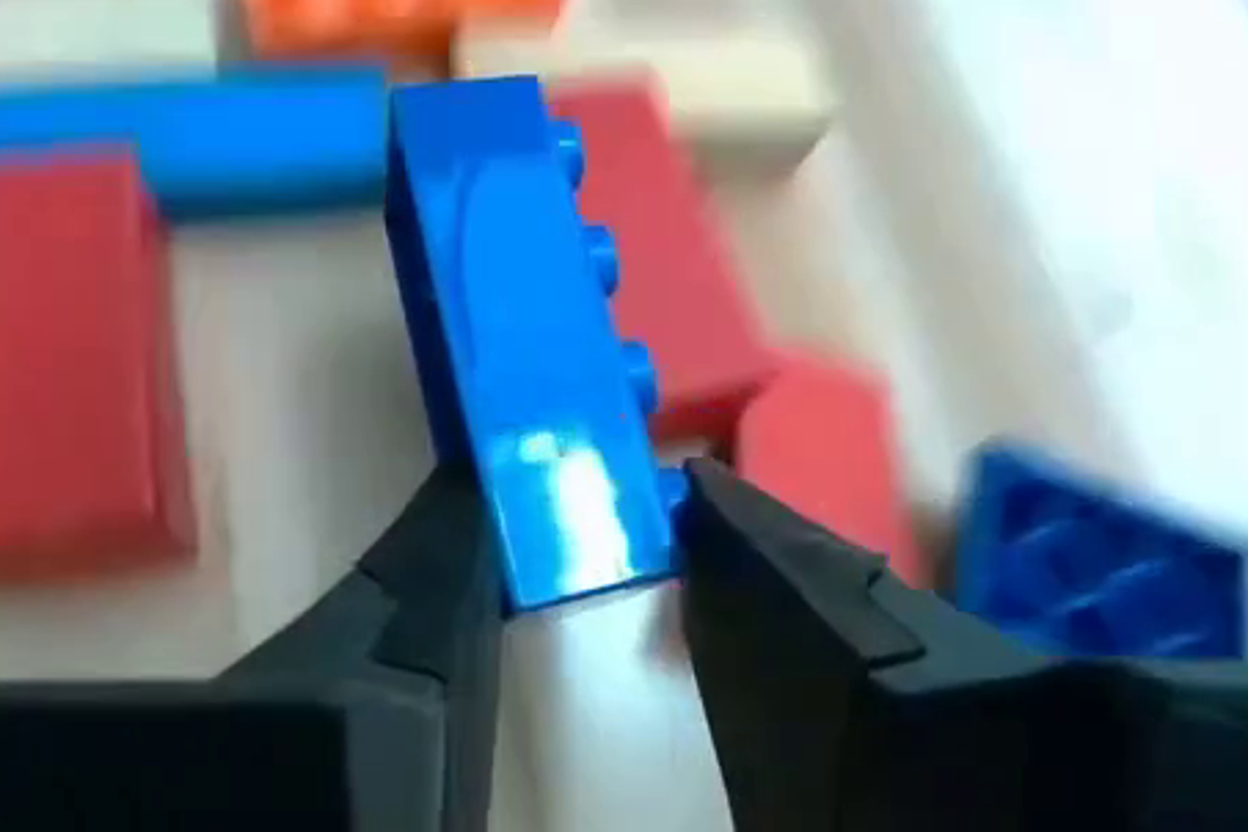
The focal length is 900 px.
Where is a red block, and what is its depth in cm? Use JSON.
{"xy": [56, 442], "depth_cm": 11.8}
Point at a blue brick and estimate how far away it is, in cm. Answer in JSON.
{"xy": [533, 378], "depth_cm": 9.9}
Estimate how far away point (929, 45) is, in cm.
21.5
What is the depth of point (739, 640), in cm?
8.3
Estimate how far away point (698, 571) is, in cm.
9.4
